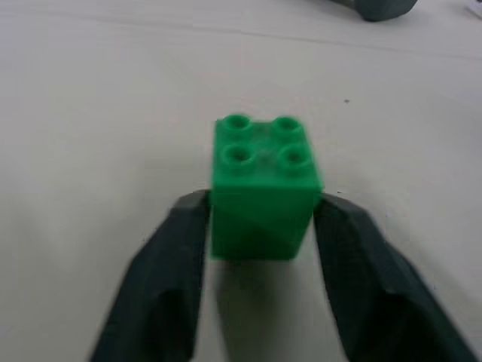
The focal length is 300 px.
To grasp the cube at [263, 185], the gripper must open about 3.1 centimeters.
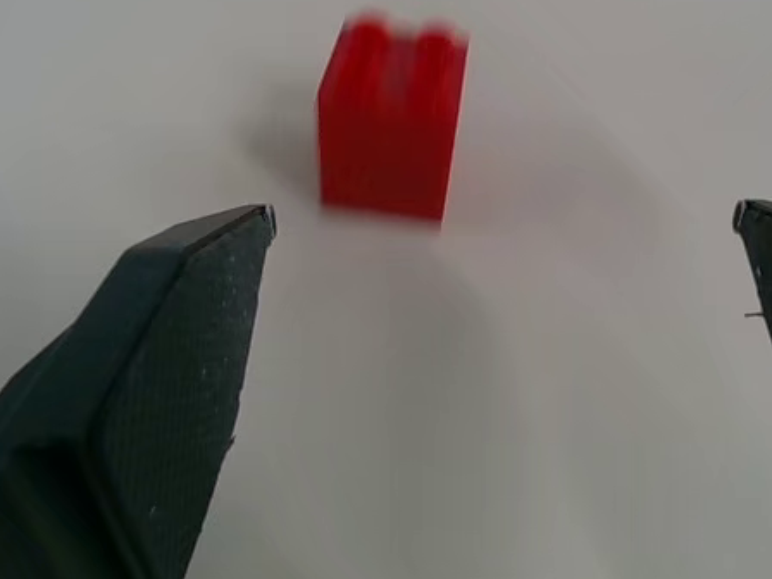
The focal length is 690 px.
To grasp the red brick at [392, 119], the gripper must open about 3.1 centimeters.
